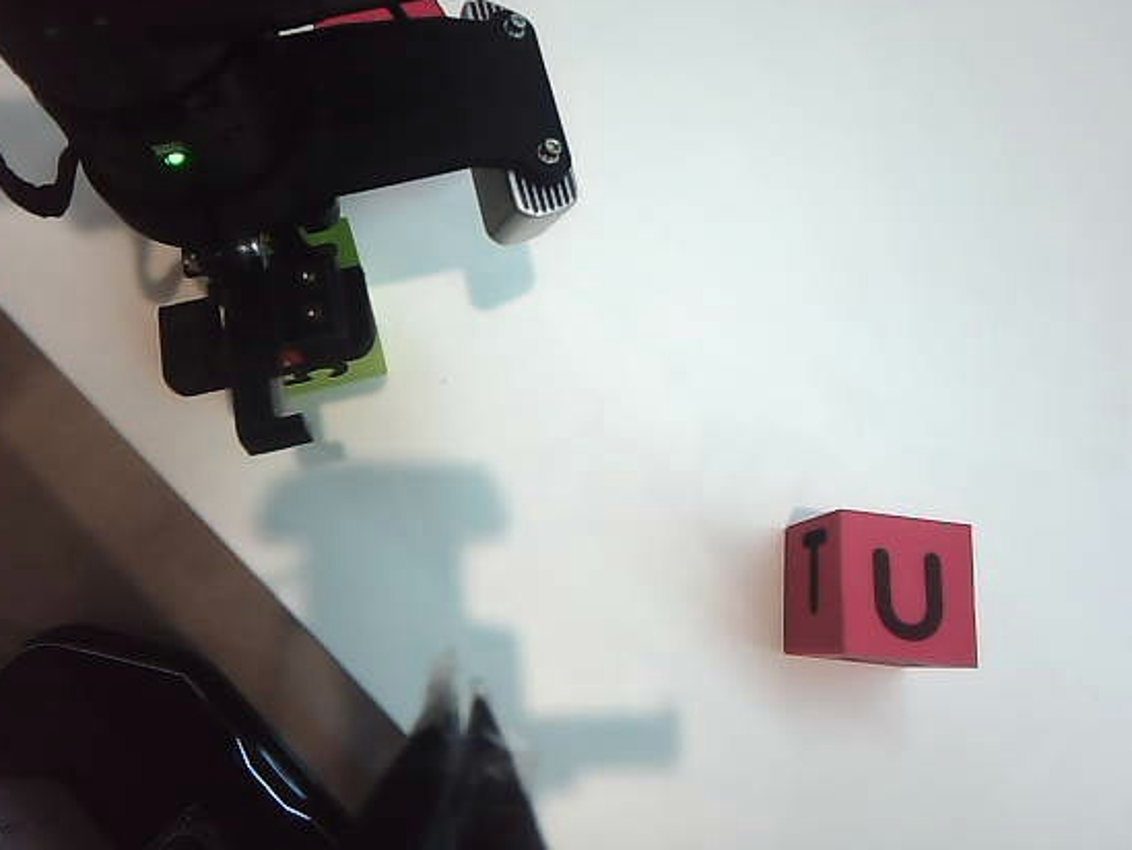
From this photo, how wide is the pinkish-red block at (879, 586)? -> 7 centimetres
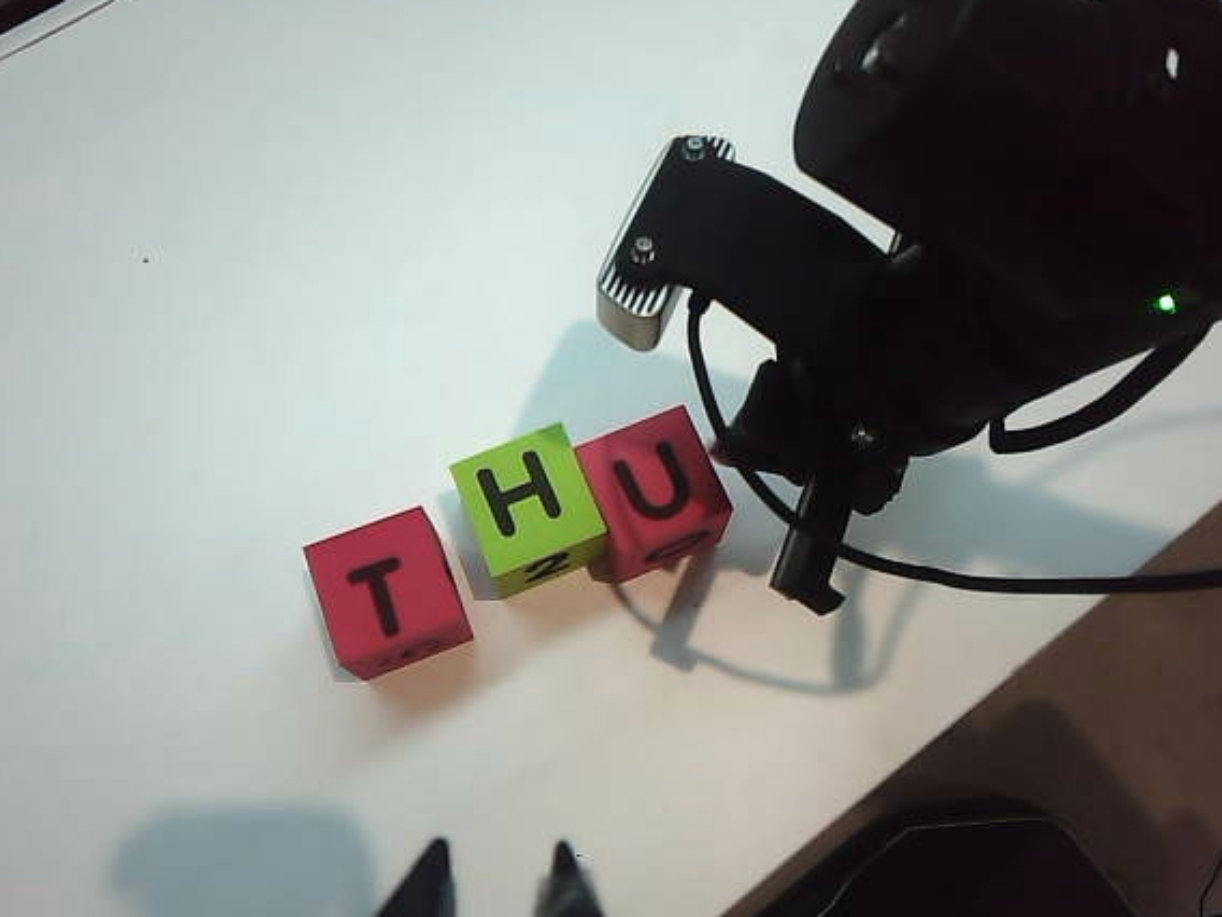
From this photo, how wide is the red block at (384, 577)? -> 5 centimetres
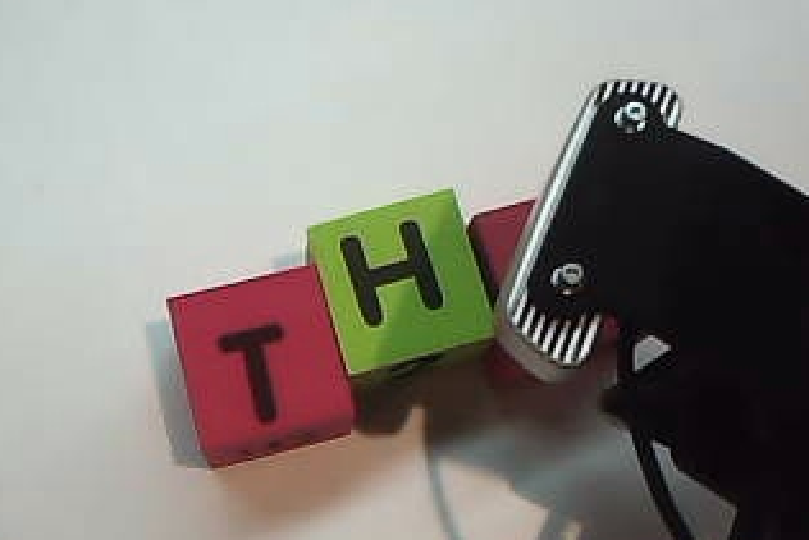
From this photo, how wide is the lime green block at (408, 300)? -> 5 centimetres
